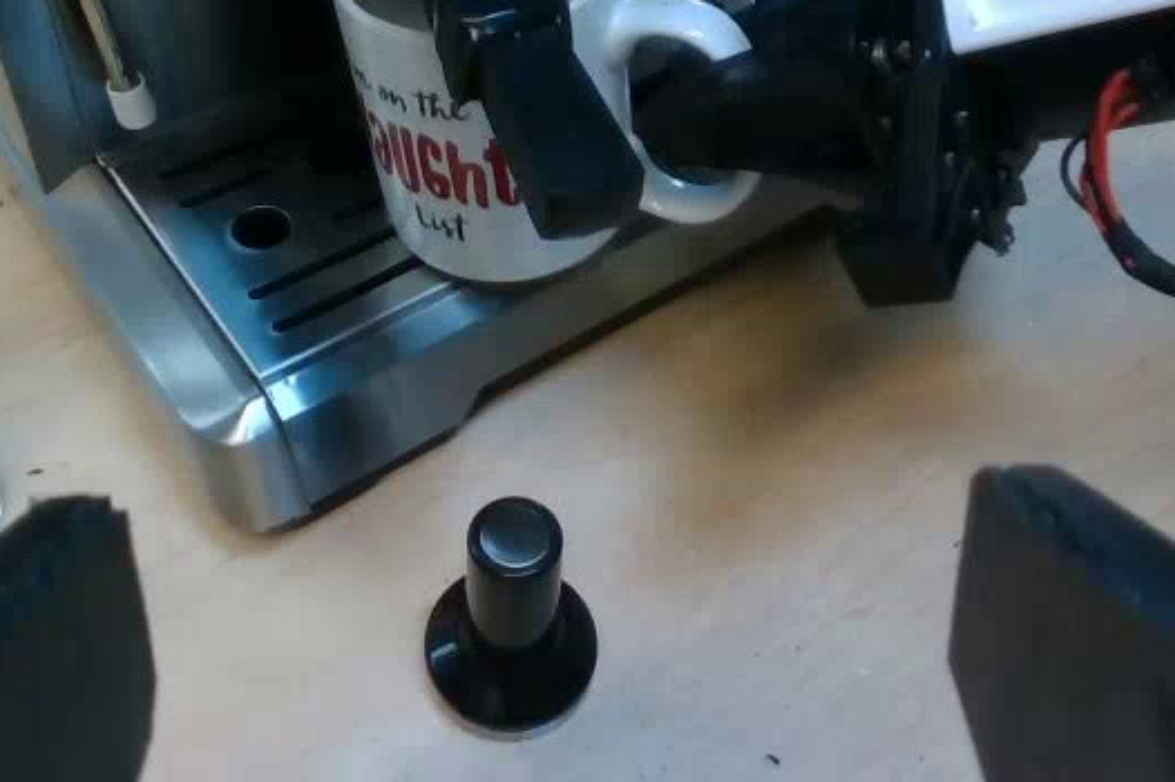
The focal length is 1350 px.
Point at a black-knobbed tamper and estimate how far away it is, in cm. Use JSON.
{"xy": [512, 615], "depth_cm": 35.4}
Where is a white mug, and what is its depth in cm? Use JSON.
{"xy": [430, 157], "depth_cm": 37.2}
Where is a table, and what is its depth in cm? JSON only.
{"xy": [787, 425], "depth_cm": 45.2}
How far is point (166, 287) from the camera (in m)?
0.417
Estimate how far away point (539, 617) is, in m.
0.359
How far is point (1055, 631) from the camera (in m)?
0.101
